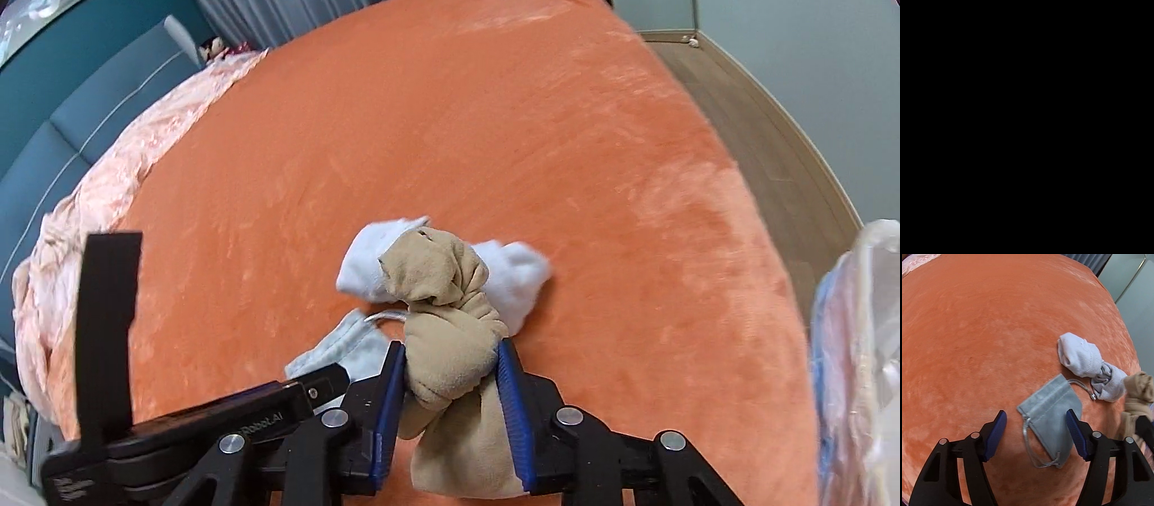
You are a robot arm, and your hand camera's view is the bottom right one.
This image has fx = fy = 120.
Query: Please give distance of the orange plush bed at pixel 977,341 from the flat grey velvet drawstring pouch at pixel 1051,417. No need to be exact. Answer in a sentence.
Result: That's roughly 13 cm.
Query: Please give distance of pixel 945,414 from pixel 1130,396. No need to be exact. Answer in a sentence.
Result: That's roughly 20 cm.
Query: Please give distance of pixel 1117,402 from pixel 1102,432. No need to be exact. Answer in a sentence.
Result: That's roughly 6 cm.
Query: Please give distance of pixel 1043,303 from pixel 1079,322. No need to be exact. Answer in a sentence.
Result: That's roughly 8 cm.
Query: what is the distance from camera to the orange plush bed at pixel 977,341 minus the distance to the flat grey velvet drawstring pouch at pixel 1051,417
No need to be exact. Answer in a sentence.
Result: The orange plush bed at pixel 977,341 sits 2 cm further back.
